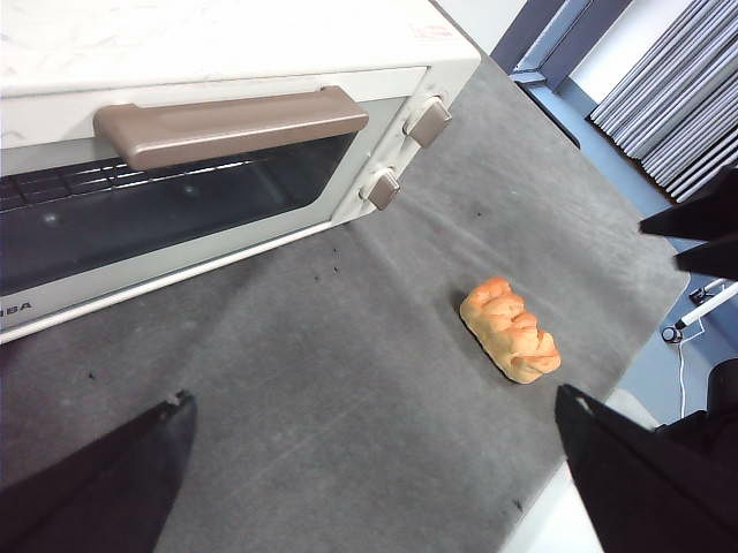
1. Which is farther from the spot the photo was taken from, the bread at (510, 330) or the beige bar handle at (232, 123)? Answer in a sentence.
The bread is the farther one.
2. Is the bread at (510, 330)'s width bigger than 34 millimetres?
Yes
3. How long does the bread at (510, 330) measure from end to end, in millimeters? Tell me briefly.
101 millimetres.
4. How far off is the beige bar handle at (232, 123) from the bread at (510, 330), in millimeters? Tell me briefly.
About 338 millimetres.
